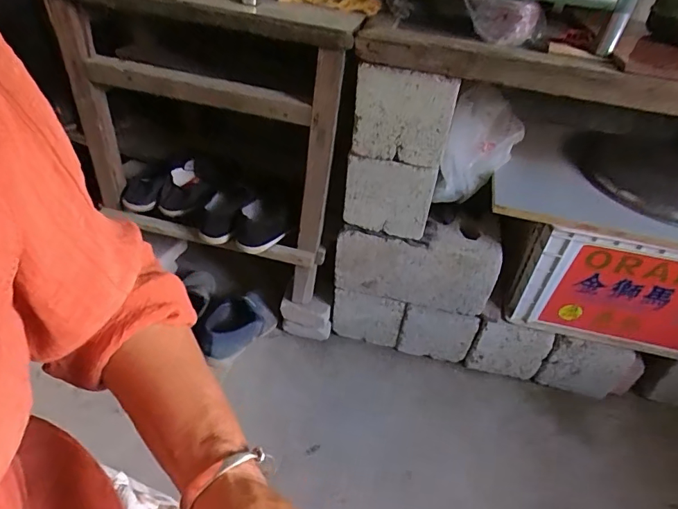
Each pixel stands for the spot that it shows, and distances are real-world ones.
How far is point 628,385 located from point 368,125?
0.821 m

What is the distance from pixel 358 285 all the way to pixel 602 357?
0.548 meters

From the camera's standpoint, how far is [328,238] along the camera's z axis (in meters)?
1.082

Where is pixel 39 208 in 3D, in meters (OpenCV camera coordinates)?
(-0.146, -0.023, 0.228)

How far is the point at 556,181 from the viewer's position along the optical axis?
0.948 metres

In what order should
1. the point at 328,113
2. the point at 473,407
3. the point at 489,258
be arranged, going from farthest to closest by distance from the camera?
the point at 473,407, the point at 489,258, the point at 328,113

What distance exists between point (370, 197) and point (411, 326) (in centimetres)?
33.0

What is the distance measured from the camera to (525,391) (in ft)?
3.525

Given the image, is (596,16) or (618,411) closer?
(596,16)

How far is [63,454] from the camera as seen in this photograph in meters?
0.320

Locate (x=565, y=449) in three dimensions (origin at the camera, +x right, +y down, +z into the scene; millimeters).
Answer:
(465, 401, 958)

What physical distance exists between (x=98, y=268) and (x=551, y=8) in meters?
0.863

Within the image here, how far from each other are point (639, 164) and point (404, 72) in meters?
0.842

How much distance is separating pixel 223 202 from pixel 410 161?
0.437m

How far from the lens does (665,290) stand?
2.960 ft

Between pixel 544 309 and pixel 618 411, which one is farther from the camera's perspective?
pixel 618 411

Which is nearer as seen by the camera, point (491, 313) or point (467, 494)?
point (467, 494)

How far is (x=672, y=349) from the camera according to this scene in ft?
3.249

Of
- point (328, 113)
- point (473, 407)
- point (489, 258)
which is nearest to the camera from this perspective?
point (328, 113)

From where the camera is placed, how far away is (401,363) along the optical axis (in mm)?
1098

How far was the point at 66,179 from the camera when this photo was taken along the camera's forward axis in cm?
24.5

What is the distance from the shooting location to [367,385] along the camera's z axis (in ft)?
3.380

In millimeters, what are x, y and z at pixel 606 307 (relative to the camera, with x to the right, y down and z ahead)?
(549, 109, 955)
